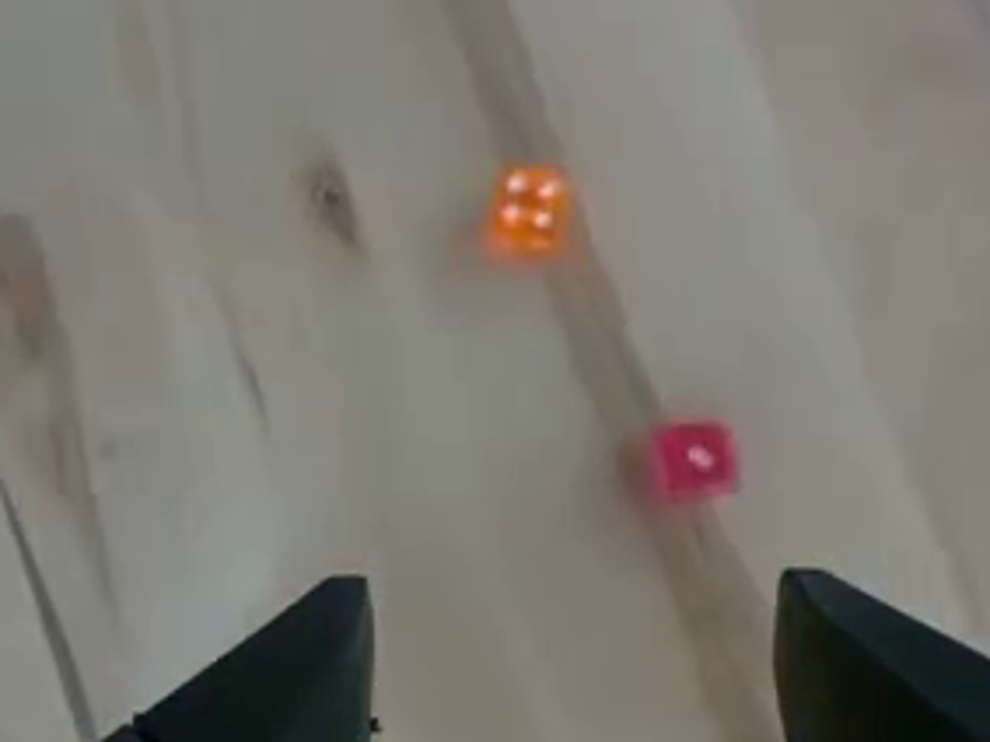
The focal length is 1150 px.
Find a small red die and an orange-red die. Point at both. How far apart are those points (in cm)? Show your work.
Small red die: pixel (694, 446), depth ≈ 22.1 cm
Orange-red die: pixel (533, 204), depth ≈ 22.5 cm
Difference across the image ≈ 5.7 cm
Depth difference = 22.5 - 22.1 = 0.4 cm
Distance = sqrt(difference across the image^2 + depth difference^2) = sqrt(5.7^2 + 0.4^2) = 5.7 cm
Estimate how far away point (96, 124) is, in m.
0.238
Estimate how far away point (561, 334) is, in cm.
23.4
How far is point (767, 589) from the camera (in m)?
0.230
